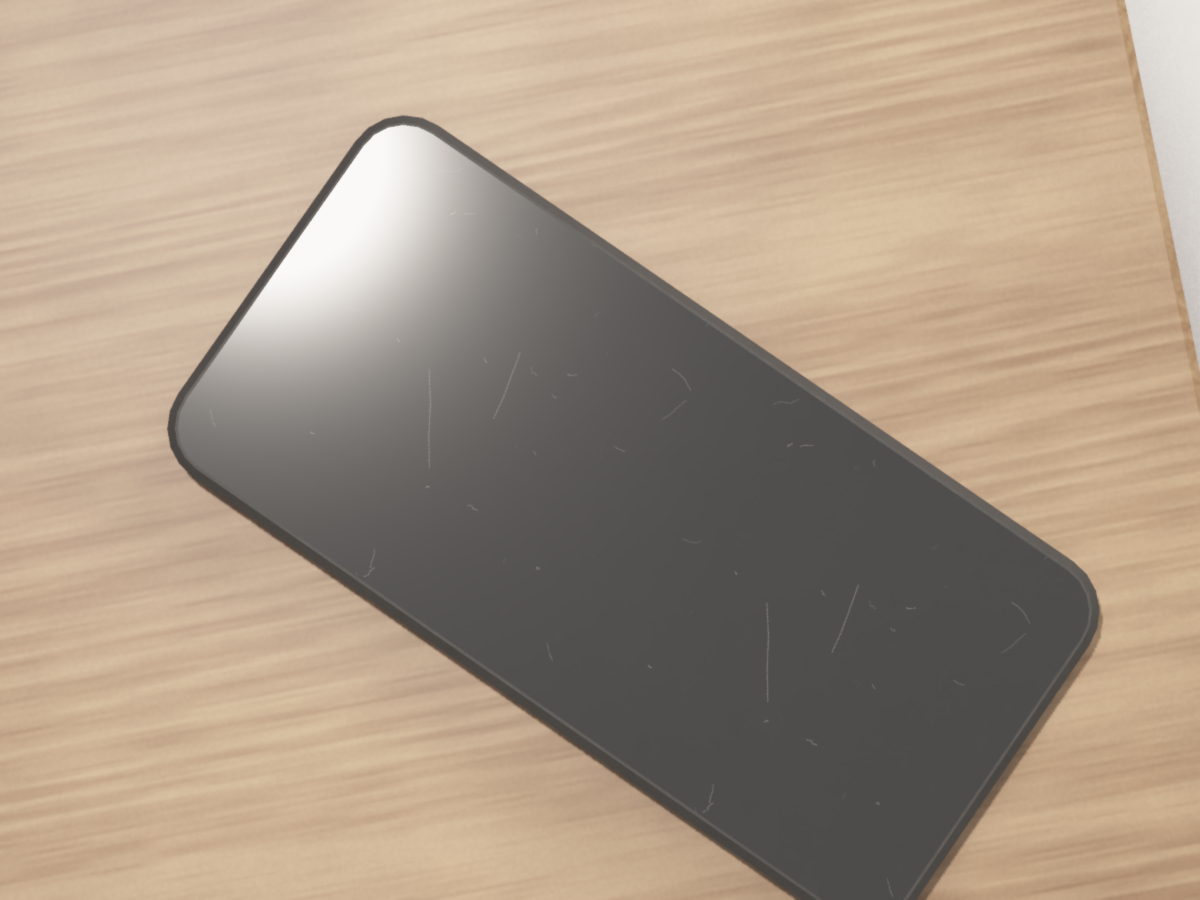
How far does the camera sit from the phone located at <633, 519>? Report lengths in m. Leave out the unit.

0.529

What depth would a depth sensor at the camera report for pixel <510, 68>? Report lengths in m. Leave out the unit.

0.542

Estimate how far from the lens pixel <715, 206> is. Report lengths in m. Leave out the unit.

0.541

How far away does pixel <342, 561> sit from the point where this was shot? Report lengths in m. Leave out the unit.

0.529

